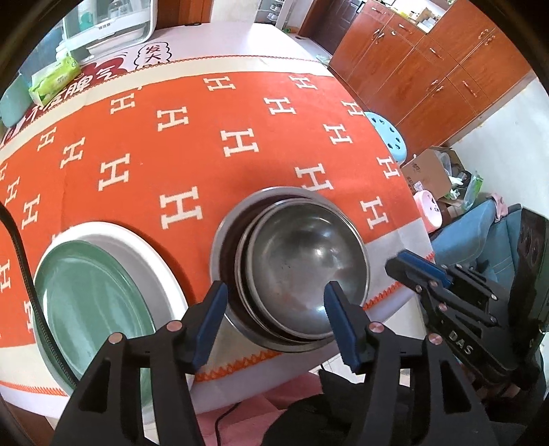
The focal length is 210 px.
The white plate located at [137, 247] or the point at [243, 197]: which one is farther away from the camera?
For the white plate located at [137, 247] versus the point at [243, 197], the deeper object is the point at [243, 197].
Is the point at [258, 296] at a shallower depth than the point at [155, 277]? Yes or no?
Yes
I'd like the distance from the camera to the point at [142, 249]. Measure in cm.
By my estimate, the point at [142, 249] is 17.7 cm from the camera.
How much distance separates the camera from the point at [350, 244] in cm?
The point at [350, 244] is at a depth of 18.4 cm.
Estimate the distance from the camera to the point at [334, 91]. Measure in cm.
The depth of the point at [334, 91] is 37.1 cm.
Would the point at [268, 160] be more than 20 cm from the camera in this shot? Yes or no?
Yes
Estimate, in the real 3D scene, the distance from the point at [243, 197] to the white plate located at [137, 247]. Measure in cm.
The distance of the point at [243, 197] from the white plate located at [137, 247] is about 12.9 cm.
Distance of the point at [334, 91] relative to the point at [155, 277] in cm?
Going straight from the point at [155, 277] to the point at [334, 91] covers 46.9 cm.
